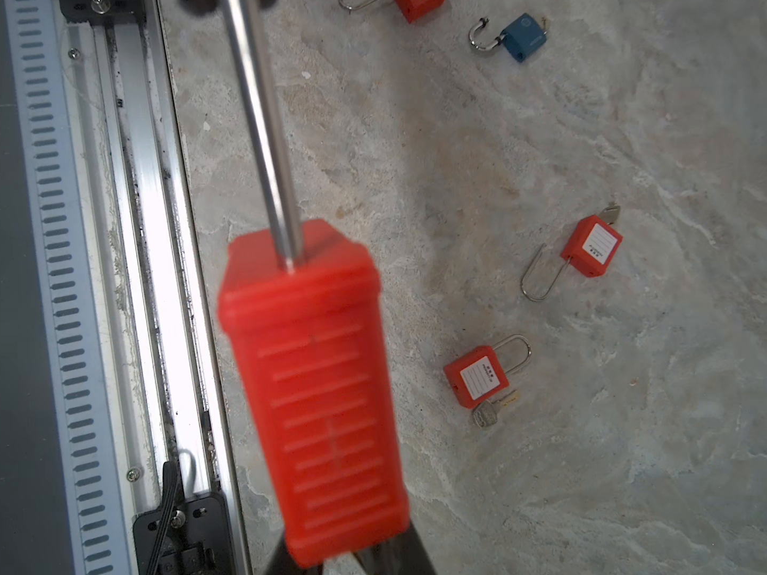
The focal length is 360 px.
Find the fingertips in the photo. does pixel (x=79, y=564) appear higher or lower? Lower.
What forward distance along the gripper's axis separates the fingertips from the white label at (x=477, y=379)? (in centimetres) 19.8 cm.
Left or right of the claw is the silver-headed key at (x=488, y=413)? Right.
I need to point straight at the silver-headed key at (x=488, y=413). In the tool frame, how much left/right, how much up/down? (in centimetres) 14.6 cm to the right, then 16.5 cm down.
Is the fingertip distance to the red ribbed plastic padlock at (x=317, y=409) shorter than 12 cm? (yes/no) Yes.
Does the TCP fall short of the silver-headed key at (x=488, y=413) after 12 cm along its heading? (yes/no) Yes.
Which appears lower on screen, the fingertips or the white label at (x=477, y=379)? The fingertips.
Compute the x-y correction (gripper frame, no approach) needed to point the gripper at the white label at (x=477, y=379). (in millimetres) 129 mm to the right, then 126 mm down.
